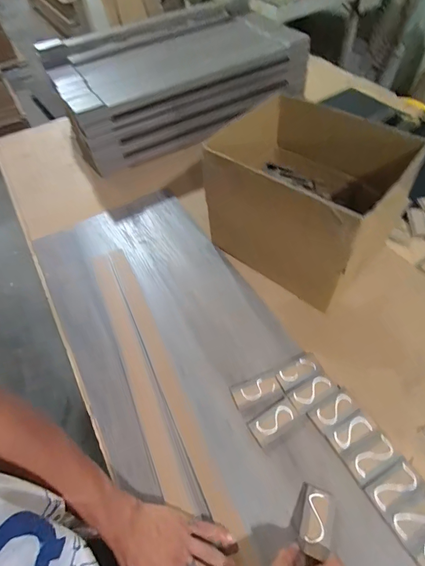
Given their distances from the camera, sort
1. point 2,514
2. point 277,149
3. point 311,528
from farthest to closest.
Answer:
point 277,149, point 311,528, point 2,514

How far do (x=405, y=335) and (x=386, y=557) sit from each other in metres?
0.35

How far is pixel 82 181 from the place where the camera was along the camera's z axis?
44.64 inches

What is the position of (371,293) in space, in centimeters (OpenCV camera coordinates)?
(32.1, 2.2, 67.8)

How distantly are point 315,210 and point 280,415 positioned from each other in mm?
329

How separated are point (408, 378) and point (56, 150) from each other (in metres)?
1.21

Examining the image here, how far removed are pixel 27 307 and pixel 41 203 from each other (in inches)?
36.99

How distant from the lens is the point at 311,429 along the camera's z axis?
0.53m

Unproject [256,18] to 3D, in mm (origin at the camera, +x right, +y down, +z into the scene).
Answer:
(136, -808, 1041)

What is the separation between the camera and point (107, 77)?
895 millimetres

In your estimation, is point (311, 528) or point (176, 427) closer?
point (311, 528)

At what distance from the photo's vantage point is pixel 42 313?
1794 mm

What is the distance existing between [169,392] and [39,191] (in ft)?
2.70

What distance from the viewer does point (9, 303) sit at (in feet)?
6.25

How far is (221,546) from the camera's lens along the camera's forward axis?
0.43 m

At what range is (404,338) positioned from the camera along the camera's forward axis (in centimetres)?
63.0

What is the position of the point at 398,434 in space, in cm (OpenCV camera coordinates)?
(29.1, 23.8, 52.0)

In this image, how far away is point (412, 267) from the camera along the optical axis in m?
0.71

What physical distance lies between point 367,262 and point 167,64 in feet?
2.43

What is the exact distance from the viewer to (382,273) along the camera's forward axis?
2.283ft

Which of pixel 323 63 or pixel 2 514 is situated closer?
pixel 2 514

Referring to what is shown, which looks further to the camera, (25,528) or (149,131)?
(149,131)

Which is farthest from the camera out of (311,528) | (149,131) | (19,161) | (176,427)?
(19,161)
